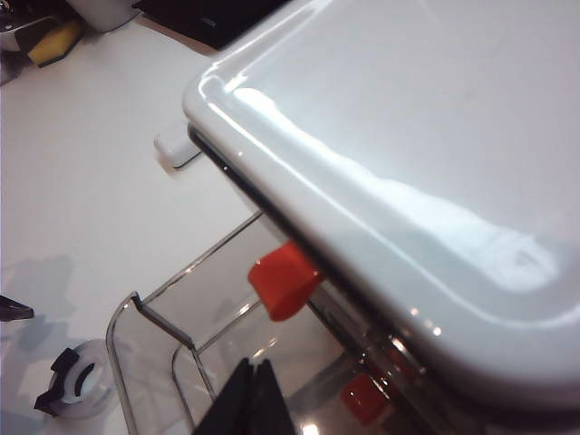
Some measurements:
* **farther from camera (the point at 260,375 vs the point at 36,163):** The point at 36,163.
* **the point at 246,46 depth estimate:** 13.4 cm.
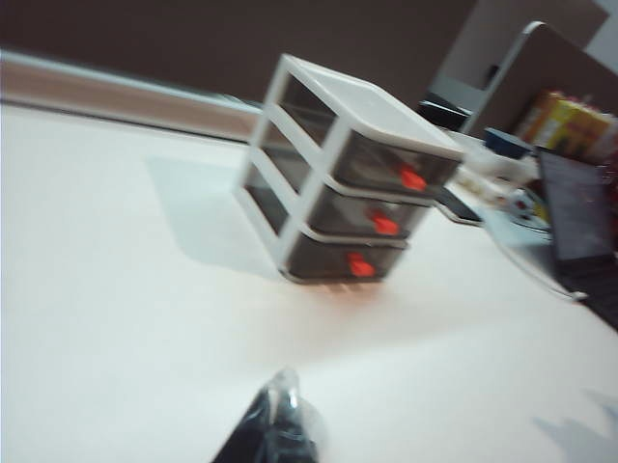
* **farther from camera (the point at 142,395 vs the point at 602,214):** The point at 602,214.
* **the point at 566,344 depth estimate:** 53.1 cm.
